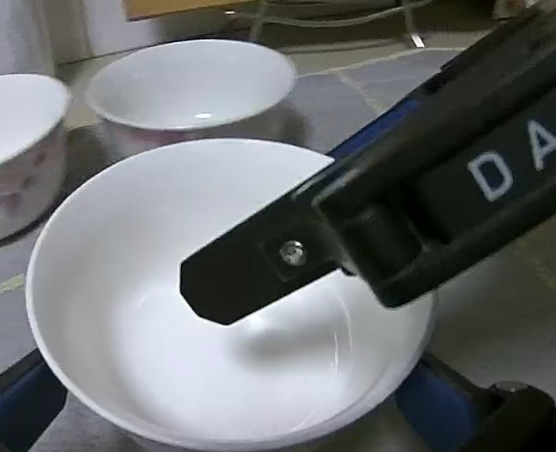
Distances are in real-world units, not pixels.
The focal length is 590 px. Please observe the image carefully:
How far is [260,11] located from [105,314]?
30.2 centimetres

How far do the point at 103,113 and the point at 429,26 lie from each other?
1.164 feet

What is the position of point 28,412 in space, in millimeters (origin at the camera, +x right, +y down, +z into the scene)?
(-52, 40, 112)

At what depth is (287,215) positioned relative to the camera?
0.10 meters

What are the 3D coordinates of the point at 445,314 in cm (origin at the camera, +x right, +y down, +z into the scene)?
(7.0, 3.7, 23.9)

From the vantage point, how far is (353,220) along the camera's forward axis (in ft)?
0.26

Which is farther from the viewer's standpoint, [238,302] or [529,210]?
[238,302]

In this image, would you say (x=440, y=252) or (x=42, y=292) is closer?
(x=440, y=252)

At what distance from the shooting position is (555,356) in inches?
8.57

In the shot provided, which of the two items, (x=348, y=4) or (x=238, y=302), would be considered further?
(x=348, y=4)

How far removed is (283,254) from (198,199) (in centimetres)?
9.0

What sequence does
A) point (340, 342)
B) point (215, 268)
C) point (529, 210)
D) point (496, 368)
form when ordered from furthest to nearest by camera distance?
point (496, 368), point (340, 342), point (215, 268), point (529, 210)

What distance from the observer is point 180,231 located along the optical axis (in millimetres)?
186

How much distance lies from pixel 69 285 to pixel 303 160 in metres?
0.08

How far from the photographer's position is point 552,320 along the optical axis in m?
0.23

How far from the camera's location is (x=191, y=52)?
0.34 metres

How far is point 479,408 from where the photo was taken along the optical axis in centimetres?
10.6

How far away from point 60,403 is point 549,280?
21.7 cm

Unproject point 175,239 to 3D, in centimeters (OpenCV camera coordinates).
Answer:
(-3.2, 0.4, 18.5)

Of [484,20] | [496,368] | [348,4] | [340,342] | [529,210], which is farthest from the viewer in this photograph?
[484,20]

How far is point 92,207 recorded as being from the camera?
17.0 centimetres

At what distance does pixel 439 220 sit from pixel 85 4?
44.7 centimetres

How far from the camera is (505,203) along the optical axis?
2.74 inches
